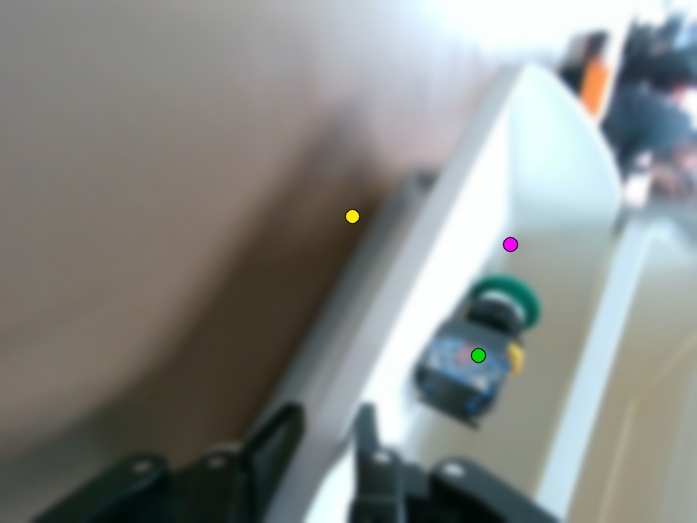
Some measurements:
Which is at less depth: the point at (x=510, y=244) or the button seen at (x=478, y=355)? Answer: the button seen at (x=478, y=355)
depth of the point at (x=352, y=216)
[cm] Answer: 26.1 centimetres
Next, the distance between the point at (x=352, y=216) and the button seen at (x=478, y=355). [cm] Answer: 11.2 centimetres
